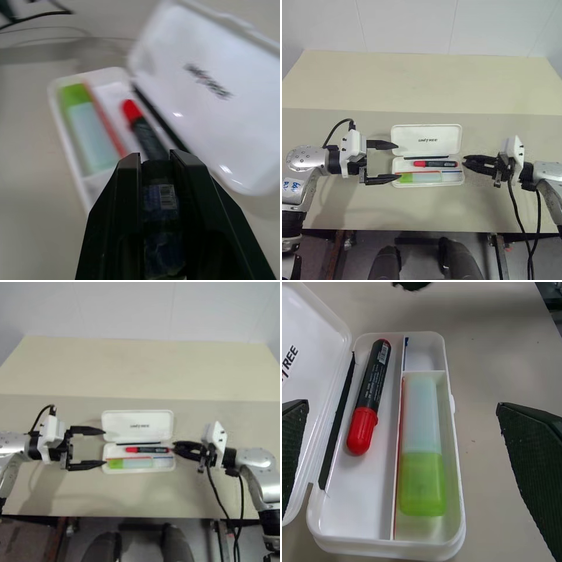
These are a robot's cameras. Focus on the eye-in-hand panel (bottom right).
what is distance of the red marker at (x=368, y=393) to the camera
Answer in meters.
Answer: 0.228 meters
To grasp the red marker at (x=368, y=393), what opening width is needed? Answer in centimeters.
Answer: 1.7 centimeters
